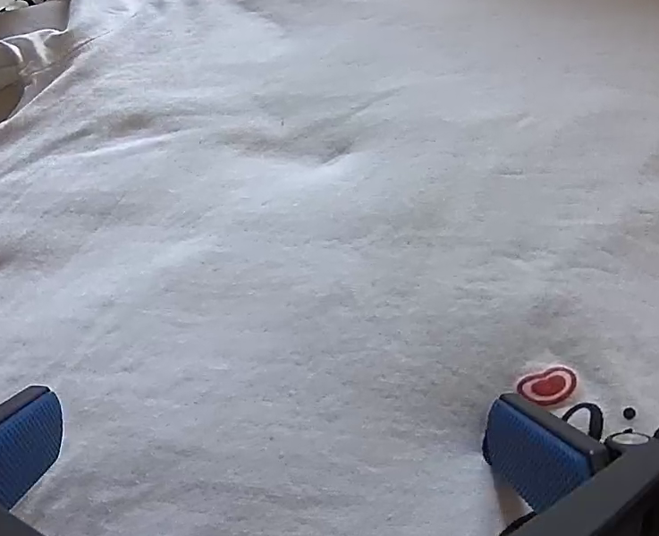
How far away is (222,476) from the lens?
15.5 cm

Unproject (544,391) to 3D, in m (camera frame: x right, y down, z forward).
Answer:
(0.054, 0.031, 0.158)

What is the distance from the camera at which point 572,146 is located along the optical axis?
0.700 feet

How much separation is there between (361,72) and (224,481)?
17.4 cm

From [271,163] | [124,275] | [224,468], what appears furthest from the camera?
[271,163]

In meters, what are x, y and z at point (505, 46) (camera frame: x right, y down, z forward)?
(0.074, -0.090, 0.259)

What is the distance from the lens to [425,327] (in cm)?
17.6

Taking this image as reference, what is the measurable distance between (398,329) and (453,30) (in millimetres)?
157

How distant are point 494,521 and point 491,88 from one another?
16.3cm

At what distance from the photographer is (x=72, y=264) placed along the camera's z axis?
21.0 cm

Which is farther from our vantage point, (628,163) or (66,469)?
(628,163)

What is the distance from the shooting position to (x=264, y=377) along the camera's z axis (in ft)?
0.566

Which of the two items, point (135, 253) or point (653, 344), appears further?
point (135, 253)

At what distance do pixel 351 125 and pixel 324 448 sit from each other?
4.94 inches

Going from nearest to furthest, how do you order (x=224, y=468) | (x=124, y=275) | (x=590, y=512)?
(x=590, y=512) → (x=224, y=468) → (x=124, y=275)

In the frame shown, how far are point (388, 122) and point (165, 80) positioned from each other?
0.107m

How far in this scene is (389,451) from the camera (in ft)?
0.506

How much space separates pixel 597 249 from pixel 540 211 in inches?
0.87

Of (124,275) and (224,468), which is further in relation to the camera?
(124,275)

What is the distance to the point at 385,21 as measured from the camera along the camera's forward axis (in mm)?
288

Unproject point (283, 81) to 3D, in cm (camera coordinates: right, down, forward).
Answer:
(-1.9, -7.6, 26.6)

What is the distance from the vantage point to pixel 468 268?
0.187 m

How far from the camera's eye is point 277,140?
240mm
